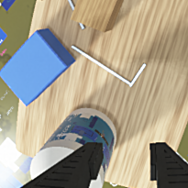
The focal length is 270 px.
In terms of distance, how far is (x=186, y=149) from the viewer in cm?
30.2

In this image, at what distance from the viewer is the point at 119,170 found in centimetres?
33.0

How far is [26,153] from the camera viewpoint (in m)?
0.355

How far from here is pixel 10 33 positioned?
31.0 cm

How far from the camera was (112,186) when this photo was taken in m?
0.341

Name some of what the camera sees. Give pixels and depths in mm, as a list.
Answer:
- block [98, 5]: 235 mm
- hex key [110, 70]: 290 mm
- bottle [73, 138]: 240 mm

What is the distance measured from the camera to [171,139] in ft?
0.992
